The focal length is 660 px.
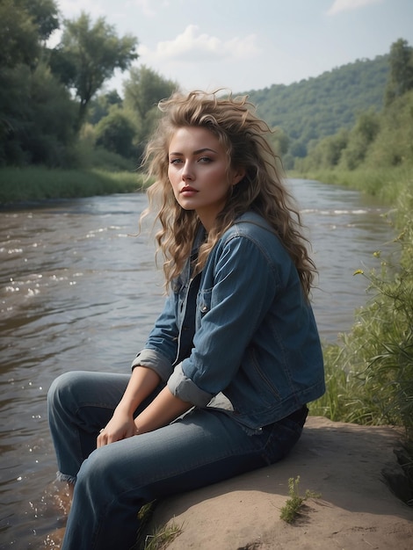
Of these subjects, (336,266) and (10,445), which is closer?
(10,445)

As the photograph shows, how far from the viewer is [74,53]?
4166cm

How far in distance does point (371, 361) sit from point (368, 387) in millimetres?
289

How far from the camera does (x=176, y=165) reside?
2482 mm

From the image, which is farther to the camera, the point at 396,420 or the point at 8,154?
the point at 8,154

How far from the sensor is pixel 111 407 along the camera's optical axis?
2490mm

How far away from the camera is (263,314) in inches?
84.5

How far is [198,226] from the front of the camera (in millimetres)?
2660

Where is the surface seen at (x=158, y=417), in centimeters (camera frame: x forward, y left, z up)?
(221, 16, -48)

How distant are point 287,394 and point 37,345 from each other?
369 centimetres

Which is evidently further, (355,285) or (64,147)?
(64,147)

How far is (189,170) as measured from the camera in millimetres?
2414

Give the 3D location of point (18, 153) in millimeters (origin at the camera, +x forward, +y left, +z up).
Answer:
(27156, 7706, 4999)

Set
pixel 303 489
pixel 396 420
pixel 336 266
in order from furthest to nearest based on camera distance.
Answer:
pixel 336 266 > pixel 396 420 > pixel 303 489

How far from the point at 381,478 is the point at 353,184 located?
3474 cm

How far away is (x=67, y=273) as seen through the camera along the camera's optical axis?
8.80m

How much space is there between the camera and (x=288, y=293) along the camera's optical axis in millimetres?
2225

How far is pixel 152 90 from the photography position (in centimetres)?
6081

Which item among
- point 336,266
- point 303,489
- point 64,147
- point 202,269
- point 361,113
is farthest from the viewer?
point 361,113

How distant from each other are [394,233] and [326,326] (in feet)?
21.1

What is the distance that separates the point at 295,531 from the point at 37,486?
5.53 feet

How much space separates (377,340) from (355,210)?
50.3 feet

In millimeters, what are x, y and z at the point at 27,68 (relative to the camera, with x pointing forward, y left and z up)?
(27375, 7404, 8568)
